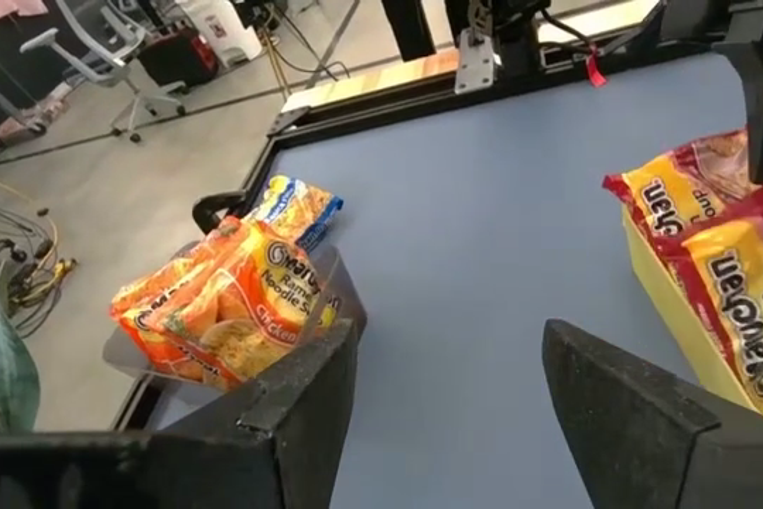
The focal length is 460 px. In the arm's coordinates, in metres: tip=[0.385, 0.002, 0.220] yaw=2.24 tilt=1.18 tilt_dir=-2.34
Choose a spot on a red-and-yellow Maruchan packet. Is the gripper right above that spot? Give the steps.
Red-and-yellow Maruchan packet: at (762, 263)
Spot straight below the gripper: below the image
Error right in the image ~ 0.141 m
Error up in the image ~ 0.100 m
Image right, in the arm's axes = (cos(yaw), sin(yaw)) = (cos(2.24), sin(2.24)) = (-0.620, 0.784)
Image up, in the arm's axes = (-sin(yaw), cos(yaw)) = (-0.784, -0.620)
Move = error right * image right + error up * image up = 0.141 * (-0.620, 0.784) + 0.100 * (-0.784, -0.620) = (-0.166, 0.049) m
New position = tip + move = (0.385, 0.002) + (-0.166, 0.049) = (0.219, 0.051) m
Length of the move = sqrt((-0.166)**2 + 0.049**2) = 0.173 m
Lined up (within 0.02 m)? 0.173 >= 0.02, so no
